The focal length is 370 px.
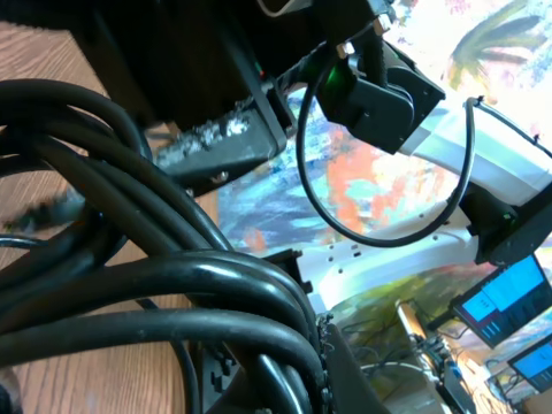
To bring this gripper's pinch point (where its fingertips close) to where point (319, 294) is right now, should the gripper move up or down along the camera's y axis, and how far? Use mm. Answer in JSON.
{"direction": "down", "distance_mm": 61}

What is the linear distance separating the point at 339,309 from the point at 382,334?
0.215 meters

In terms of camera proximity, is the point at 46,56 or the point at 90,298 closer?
the point at 90,298

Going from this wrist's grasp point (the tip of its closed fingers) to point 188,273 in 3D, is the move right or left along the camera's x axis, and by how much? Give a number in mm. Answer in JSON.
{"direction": "left", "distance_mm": 22}

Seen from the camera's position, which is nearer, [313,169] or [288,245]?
[313,169]

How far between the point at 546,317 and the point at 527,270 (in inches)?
27.86

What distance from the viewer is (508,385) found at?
6.612ft

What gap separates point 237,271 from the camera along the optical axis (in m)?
0.070

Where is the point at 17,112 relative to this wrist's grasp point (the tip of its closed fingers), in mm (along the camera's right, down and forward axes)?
(-69, -57, 1)

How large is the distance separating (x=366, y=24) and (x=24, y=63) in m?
0.580

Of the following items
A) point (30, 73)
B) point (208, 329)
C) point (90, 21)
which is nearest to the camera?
point (208, 329)

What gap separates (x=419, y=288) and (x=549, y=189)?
1228 mm

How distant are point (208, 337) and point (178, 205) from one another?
3.1 centimetres

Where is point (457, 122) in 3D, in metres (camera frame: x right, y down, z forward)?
(0.139, -0.065, 0.276)

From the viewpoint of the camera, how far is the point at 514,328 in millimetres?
1518

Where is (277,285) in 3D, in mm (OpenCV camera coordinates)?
(0, 15, 74)

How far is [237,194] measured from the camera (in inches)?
41.47

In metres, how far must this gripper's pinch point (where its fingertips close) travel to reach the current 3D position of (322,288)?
0.313

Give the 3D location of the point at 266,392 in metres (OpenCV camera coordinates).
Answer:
(-0.001, 0.030, 0.061)

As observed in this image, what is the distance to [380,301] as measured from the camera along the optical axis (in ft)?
4.880

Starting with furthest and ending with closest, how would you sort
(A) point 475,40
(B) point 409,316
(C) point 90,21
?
(B) point 409,316, (A) point 475,40, (C) point 90,21

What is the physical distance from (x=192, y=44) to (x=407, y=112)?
14.9 centimetres

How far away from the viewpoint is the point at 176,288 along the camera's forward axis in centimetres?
6.7

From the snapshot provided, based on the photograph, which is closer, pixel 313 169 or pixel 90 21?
pixel 90 21

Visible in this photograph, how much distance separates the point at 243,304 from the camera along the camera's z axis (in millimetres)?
71

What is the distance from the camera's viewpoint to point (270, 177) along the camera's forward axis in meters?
1.025

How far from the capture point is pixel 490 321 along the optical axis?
144.7 cm
